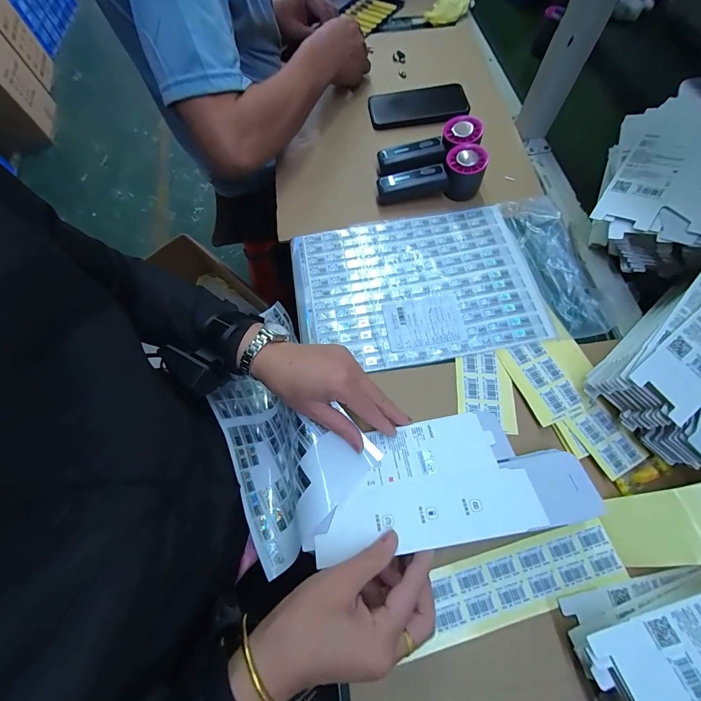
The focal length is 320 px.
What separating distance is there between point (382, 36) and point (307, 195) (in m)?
0.46

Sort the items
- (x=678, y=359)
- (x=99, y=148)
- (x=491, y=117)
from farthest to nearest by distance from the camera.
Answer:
(x=99, y=148) → (x=491, y=117) → (x=678, y=359)

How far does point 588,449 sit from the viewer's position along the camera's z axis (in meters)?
0.35

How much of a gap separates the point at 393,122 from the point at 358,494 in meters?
0.60

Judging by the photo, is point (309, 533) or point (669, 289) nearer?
point (309, 533)

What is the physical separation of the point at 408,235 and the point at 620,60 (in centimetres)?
74.9

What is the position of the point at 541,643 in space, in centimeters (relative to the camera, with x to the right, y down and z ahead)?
(17.7, 27.2, 29.8)

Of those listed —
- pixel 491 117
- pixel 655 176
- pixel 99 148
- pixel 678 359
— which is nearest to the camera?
pixel 678 359

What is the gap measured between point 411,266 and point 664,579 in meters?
0.43

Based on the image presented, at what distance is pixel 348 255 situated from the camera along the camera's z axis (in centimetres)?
46.6

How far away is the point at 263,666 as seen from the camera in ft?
0.72

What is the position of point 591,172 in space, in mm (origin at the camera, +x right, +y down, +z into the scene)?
(395, -291, 525)

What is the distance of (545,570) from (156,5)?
0.71 m

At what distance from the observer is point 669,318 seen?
0.32 m

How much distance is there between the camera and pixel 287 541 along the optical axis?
33.2 cm

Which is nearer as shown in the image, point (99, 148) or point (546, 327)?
point (546, 327)

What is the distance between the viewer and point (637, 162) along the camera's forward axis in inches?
16.03

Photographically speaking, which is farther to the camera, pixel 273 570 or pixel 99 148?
pixel 99 148

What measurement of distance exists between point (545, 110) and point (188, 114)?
0.58m

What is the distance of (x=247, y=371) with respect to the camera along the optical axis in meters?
0.33

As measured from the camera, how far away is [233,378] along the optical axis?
0.43 m

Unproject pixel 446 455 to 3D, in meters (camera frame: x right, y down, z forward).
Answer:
(0.101, 0.112, 0.339)

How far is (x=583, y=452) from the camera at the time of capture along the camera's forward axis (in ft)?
1.15
